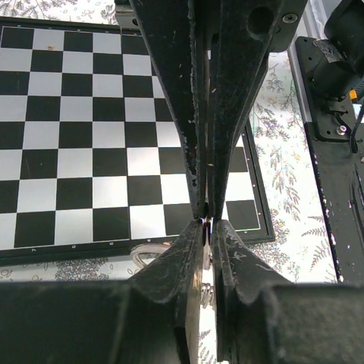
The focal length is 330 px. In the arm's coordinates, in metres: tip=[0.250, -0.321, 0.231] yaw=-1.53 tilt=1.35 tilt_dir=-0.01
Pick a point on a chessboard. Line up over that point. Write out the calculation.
Chessboard: pixel (82, 136)
Spot straight below the gripper: (171, 294)
Offset right in the picture ~ -0.111 m
Offset up in the picture ~ 0.165 m
Picture right, in the arm's axes = (cos(yaw), sin(yaw)) = (cos(-1.53), sin(-1.53)) = (0.041, -0.999)
Picture up, in the arm's axes = (-sin(yaw), cos(yaw)) = (0.999, 0.041)
Move = offset right * picture right + offset up * picture up = -0.111 * (0.041, -0.999) + 0.165 * (0.999, 0.041) = (0.160, 0.118) m
New position = tip + move = (0.250, -0.321) + (0.160, 0.118) = (0.410, -0.203) m
Distance to move = sqrt(0.160**2 + 0.118**2) = 0.199 m
Already lined up (within 0.02 m)? 0.199 >= 0.02, so no
